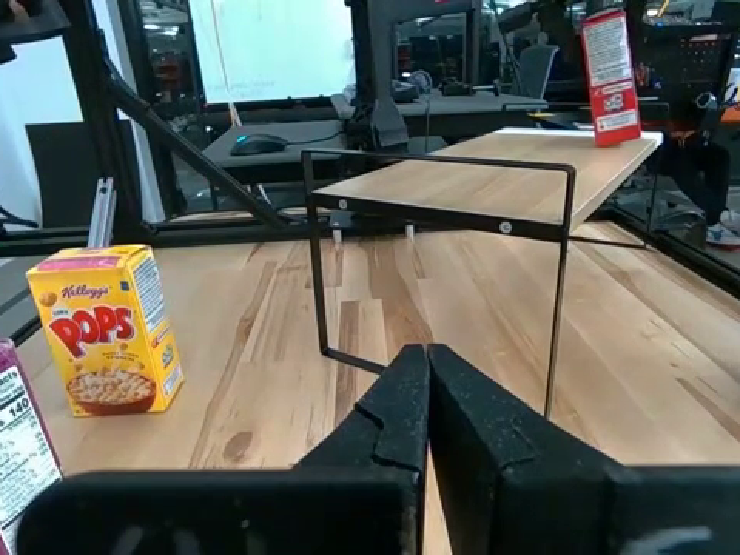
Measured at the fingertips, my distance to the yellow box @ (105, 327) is 31.9 centimeters.
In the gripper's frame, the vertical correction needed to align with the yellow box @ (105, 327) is 10.0 centimeters down.
